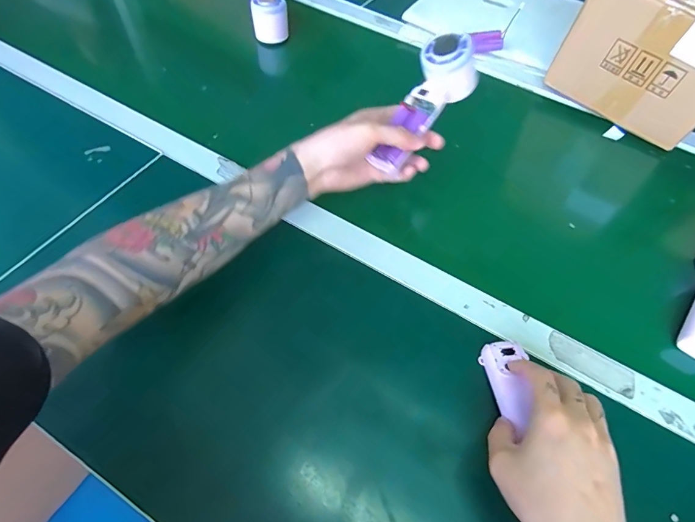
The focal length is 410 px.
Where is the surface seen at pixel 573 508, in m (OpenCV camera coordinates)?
(0.146, 0.159, 0.253)

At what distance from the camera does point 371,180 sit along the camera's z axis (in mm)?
466

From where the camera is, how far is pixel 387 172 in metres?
0.461

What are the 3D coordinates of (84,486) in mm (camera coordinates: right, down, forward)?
(-612, 528, 955)

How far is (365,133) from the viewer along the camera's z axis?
407 mm

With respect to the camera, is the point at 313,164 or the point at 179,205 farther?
the point at 313,164

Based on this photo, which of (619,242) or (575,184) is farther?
(619,242)

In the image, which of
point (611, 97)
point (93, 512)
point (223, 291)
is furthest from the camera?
point (93, 512)

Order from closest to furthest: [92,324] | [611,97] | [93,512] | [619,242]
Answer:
[92,324] → [611,97] → [619,242] → [93,512]

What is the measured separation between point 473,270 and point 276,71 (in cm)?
61.2

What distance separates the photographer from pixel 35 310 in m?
0.279

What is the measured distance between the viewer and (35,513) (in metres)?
0.852

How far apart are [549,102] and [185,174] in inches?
22.34

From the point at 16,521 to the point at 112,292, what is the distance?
79.6cm

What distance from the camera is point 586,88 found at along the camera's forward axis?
1.942 ft

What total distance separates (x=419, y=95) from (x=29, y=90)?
501mm

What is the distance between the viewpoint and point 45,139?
0.524 meters

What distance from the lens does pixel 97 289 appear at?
12.45 inches

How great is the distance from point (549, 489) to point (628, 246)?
0.655 metres

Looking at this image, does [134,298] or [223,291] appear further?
[223,291]

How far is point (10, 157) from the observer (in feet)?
1.700

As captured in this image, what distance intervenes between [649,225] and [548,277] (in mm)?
232

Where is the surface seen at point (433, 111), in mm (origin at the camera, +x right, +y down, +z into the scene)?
(95, -163, 445)
